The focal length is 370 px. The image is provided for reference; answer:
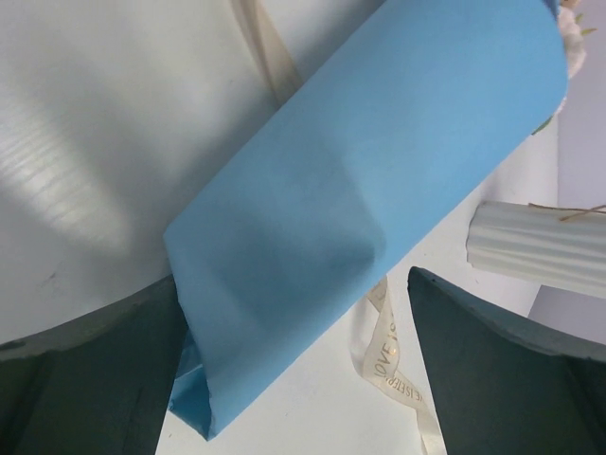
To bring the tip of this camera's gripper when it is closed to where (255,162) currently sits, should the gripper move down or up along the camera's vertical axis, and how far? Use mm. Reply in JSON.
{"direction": "up", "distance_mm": 46}

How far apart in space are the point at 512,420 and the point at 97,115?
157 millimetres

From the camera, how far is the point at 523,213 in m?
0.387

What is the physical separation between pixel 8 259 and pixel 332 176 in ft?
0.386

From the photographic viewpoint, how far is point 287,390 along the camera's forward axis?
240mm

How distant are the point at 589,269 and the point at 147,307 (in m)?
0.386

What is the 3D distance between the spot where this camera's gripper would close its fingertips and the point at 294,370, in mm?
117

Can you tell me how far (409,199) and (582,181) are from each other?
66.9 centimetres

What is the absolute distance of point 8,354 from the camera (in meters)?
0.067

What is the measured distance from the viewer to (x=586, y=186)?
0.649 meters

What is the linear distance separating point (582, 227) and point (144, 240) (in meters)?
0.382

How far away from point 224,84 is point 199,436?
18.0 cm

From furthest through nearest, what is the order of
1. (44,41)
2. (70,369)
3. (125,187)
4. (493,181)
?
(493,181) → (125,187) → (44,41) → (70,369)

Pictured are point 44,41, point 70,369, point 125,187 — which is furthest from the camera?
point 125,187

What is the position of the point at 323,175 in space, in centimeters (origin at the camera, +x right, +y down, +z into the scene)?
(0.8, -2.2, 14.5)

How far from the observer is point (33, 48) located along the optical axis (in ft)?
0.391

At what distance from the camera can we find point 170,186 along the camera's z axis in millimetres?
159

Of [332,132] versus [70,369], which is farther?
[332,132]

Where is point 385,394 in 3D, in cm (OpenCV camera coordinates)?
(7.5, 14.9, 33.8)

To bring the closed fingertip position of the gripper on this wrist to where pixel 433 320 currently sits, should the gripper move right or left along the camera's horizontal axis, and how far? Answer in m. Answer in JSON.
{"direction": "right", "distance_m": 0.044}

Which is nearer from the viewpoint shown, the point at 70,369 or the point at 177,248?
the point at 70,369

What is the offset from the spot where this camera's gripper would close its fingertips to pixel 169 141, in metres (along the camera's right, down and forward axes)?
(-0.055, -0.056, 0.006)

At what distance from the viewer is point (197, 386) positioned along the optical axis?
15.9 cm

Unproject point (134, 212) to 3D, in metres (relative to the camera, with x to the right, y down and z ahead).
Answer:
(-0.069, -0.008, 0.150)

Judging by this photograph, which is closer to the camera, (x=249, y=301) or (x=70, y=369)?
(x=70, y=369)

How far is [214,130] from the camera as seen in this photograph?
16.9cm

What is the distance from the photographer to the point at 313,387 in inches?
10.22
